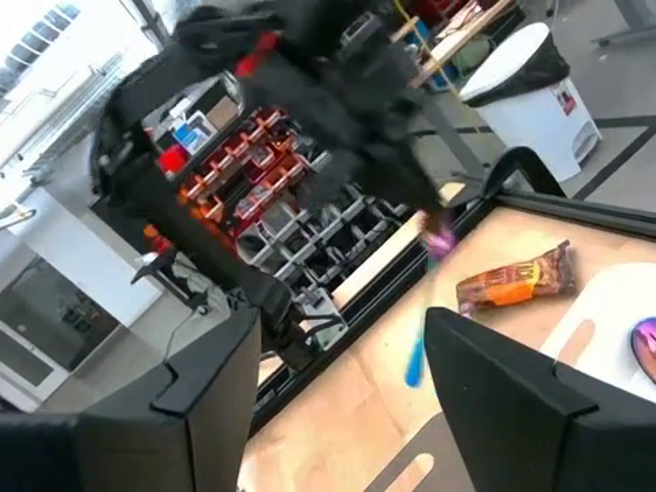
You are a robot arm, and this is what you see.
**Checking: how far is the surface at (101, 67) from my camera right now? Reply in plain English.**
Roughly 3.89 meters from the viewpoint.

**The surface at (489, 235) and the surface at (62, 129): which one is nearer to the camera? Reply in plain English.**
The surface at (489, 235), I think.

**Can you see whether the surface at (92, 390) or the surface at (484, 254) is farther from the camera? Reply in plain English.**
The surface at (92, 390) is more distant.

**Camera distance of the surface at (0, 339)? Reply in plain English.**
About 4.28 meters.

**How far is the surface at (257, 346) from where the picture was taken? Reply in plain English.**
Estimated at 0.10 meters.

